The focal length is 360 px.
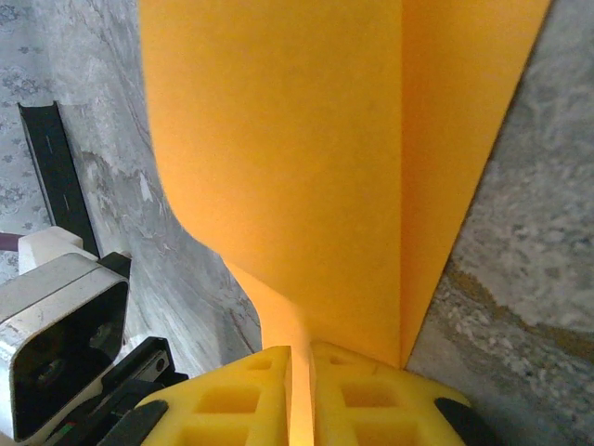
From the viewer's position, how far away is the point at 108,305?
0.123 meters

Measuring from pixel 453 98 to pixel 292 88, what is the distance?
35 mm

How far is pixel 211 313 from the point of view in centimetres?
17.0

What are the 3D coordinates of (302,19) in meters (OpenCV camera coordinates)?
(0.001, -0.040, 0.070)

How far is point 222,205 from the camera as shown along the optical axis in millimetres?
110

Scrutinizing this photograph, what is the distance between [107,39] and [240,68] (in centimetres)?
16.1

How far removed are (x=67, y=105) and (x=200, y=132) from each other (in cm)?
39.9

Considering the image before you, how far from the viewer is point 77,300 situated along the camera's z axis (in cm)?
10.9

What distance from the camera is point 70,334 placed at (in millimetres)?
112

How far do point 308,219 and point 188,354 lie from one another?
182 mm

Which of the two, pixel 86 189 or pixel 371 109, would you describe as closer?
pixel 371 109

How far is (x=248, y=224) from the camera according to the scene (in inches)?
4.01

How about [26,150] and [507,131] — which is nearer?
[507,131]

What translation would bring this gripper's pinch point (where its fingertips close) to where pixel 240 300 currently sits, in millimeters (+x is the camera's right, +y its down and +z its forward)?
(-23, -6, 44)

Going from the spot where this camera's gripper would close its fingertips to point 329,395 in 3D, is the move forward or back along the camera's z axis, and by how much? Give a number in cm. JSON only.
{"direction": "back", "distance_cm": 2.8}

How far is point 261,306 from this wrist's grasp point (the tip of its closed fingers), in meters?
0.026

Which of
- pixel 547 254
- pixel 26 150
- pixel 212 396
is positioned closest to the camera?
pixel 547 254

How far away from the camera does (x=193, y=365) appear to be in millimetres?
223

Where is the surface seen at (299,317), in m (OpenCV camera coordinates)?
(0.000, 0.025, 0.096)

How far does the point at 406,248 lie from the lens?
0.217 feet

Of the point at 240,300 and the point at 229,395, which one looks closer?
the point at 229,395

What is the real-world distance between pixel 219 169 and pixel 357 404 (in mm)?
72

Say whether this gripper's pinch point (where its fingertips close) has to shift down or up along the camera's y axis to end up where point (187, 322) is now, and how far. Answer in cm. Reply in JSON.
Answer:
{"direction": "down", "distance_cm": 2.2}

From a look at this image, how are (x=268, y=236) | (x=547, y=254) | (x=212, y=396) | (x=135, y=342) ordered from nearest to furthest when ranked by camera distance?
(x=547, y=254) < (x=212, y=396) < (x=268, y=236) < (x=135, y=342)

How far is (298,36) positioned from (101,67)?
21.0 centimetres

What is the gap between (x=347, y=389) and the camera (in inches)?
2.79

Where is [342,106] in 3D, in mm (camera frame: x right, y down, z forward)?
(8, -22, 68)
